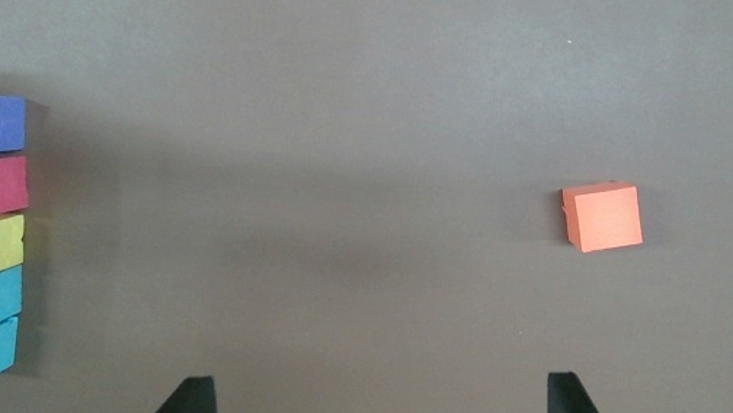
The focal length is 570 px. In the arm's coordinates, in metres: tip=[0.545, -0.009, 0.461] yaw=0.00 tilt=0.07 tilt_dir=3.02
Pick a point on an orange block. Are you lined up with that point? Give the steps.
Orange block: pixel (604, 215)
Where the gripper would land: (435, 185)
Gap right in the picture ≈ 0.170 m
Gap up in the picture ≈ -0.024 m
Picture right, in the arm's axes = (cos(yaw), sin(yaw)) = (cos(0.00), sin(0.00)) = (1.000, 0.000)
Picture up, in the arm's axes = (-sin(yaw), cos(yaw)) = (0.000, 1.000)
Move = gap right * picture right + gap up * picture up = 0.170 * (1.000, 0.000) + (-0.024) * (0.000, 1.000) = (0.170, -0.024) m
New position = tip + move = (0.545, -0.009) + (0.170, -0.024) = (0.715, -0.033) m
Distance to move = sqrt(0.170^2 + (-0.024)^2) = 0.172 m
Lined up (within 0.02 m)? 0.172 >= 0.02, so no
